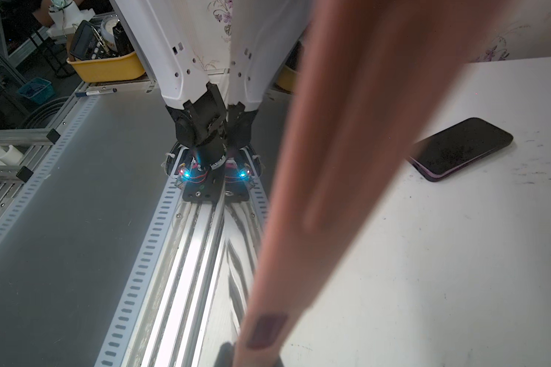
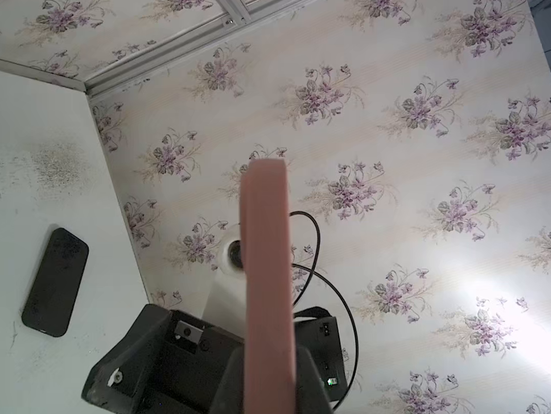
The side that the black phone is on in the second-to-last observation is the right.
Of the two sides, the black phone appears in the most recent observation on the left.
